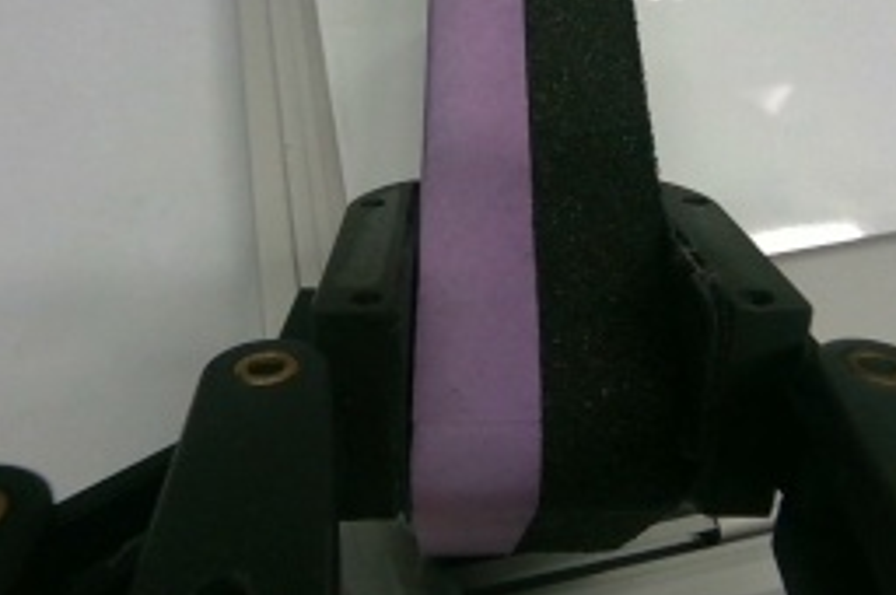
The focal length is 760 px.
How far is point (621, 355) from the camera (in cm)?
8.2
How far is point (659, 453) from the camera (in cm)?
7.9
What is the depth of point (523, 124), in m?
0.094
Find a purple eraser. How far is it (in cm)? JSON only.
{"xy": [477, 372], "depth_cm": 8.1}
